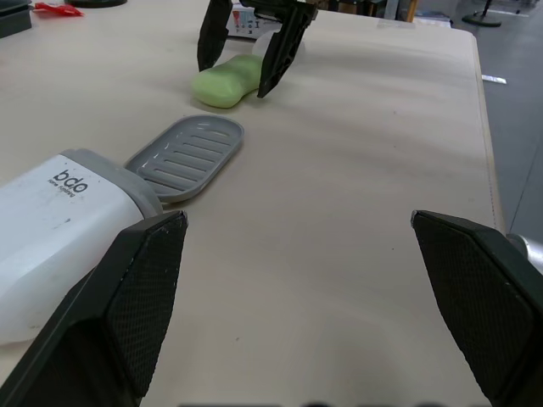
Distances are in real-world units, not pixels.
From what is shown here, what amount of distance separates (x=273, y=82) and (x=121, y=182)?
18.8cm

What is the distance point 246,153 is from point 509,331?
21.1 cm

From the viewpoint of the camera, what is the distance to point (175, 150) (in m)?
0.239

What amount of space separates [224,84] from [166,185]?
120mm

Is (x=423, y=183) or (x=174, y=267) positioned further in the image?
(x=423, y=183)

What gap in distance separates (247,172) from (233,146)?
0.076 feet

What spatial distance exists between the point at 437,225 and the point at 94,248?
0.125 m

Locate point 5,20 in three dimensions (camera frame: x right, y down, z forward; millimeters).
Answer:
(-321, -217, 395)

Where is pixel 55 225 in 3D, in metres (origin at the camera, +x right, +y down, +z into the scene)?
(-0.086, 0.009, 0.130)

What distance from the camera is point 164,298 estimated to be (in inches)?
3.16

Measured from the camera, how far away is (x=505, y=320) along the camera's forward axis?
0.062 metres

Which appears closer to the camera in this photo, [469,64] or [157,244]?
[157,244]

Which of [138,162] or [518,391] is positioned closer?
[518,391]

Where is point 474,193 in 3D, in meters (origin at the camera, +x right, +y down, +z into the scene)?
(0.136, -0.006, 0.225)

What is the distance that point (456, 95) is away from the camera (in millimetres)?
359

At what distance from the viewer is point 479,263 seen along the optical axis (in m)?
0.070

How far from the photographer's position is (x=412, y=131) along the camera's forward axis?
294mm

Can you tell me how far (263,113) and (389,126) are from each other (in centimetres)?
11.3

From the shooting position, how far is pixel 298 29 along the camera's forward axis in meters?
0.281

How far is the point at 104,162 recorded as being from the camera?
0.536ft

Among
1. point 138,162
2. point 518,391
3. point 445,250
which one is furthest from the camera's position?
point 138,162

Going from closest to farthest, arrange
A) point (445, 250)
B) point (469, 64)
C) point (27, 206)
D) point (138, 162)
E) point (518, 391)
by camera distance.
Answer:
point (518, 391)
point (445, 250)
point (27, 206)
point (138, 162)
point (469, 64)

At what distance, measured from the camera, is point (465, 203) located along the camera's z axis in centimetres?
21.7
